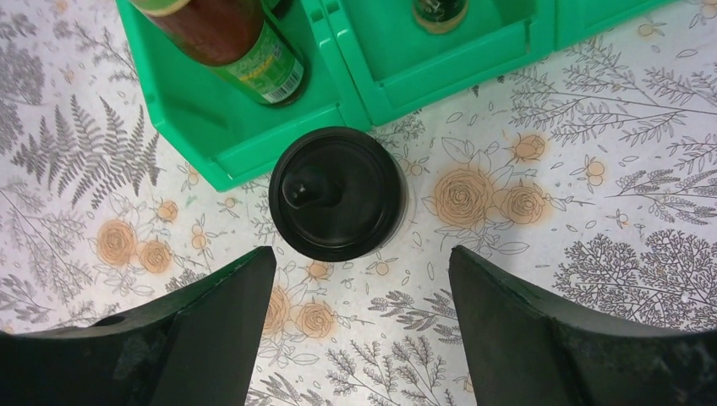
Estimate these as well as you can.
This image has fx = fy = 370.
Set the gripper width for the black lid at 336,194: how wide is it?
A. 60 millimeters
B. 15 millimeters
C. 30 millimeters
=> A. 60 millimeters
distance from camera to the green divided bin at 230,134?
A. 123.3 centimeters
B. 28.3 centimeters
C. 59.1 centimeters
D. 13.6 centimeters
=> B. 28.3 centimeters
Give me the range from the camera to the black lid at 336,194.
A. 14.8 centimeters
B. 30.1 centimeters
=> A. 14.8 centimeters
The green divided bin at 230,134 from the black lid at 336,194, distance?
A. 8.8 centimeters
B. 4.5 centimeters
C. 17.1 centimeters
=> C. 17.1 centimeters
